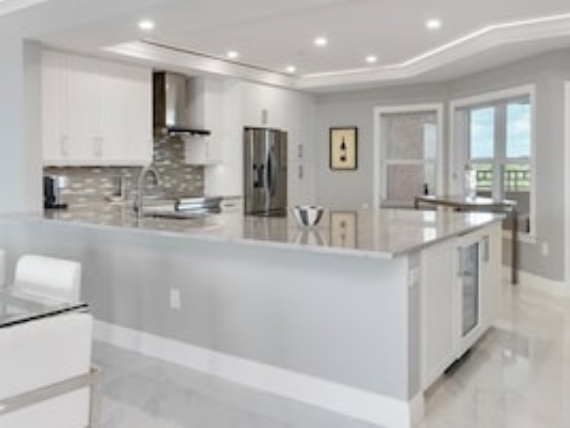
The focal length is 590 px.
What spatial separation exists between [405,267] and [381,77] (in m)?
4.57

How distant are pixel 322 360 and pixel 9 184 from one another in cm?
281

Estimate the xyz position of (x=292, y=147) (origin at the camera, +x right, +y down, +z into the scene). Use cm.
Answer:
(8, -90, 781)

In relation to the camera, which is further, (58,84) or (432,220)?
(58,84)

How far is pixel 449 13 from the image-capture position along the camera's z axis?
14.9 ft

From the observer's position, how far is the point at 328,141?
833 cm

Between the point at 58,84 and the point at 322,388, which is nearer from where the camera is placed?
the point at 322,388

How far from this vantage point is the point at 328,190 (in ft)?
27.5

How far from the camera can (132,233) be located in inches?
147

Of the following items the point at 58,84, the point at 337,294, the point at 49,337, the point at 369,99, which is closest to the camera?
the point at 49,337

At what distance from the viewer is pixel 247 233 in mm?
3228

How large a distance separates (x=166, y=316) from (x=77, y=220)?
874 millimetres

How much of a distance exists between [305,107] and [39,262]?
590 cm

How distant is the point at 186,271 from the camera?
3601 millimetres

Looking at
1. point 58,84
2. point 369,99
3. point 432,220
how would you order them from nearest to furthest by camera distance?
point 432,220, point 58,84, point 369,99

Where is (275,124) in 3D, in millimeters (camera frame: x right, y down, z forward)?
(-139, -1155, 7404)

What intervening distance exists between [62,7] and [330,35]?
235cm

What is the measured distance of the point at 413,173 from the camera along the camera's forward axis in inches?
310

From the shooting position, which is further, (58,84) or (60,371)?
(58,84)

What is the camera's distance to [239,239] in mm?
3036

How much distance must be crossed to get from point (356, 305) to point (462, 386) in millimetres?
911

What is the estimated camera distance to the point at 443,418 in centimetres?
301

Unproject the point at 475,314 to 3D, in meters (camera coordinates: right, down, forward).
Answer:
(1.20, 0.62, 3.87)
